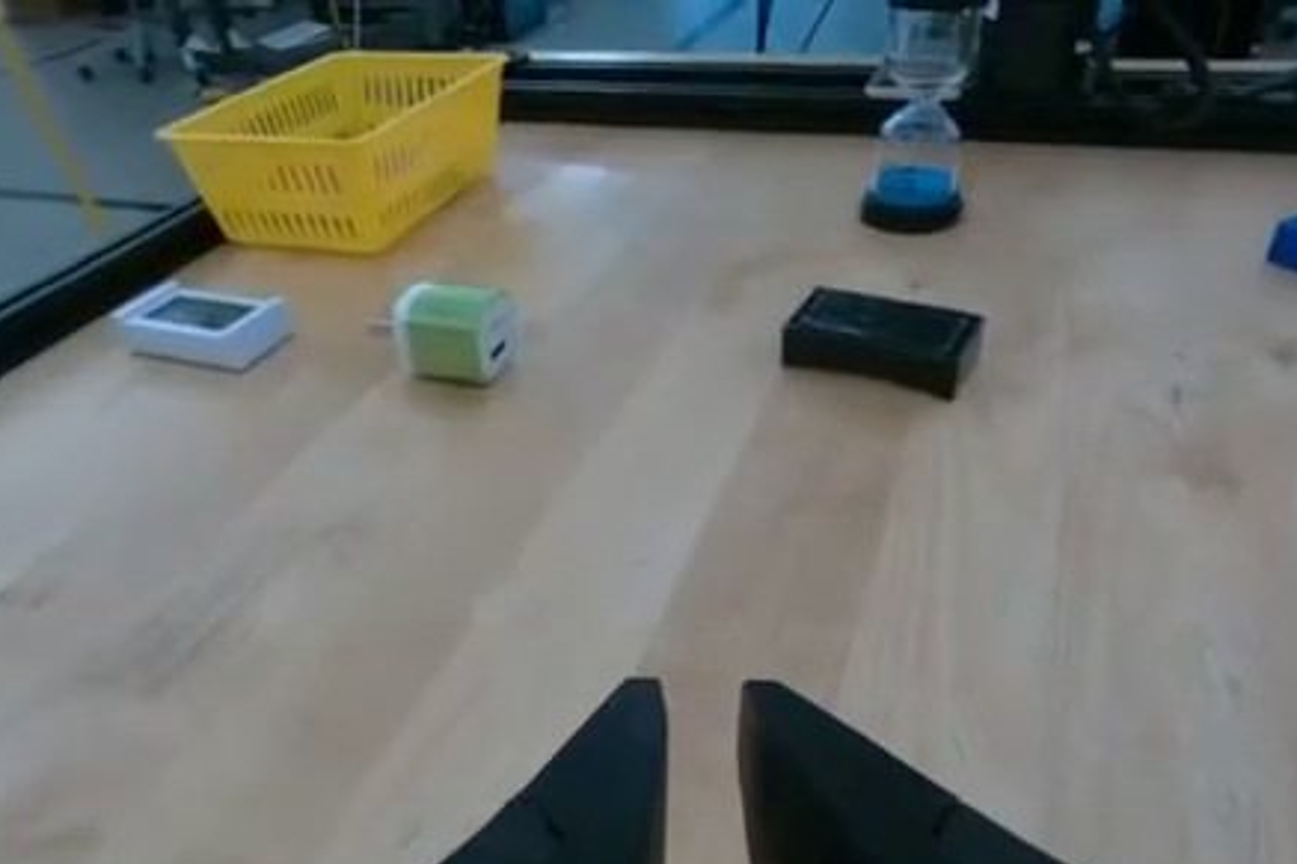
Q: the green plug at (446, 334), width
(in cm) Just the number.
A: 4.4
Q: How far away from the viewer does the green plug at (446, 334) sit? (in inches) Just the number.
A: 13.2
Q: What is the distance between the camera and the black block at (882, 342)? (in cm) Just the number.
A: 32.0
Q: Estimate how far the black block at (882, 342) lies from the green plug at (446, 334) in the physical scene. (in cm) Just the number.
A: 14.9
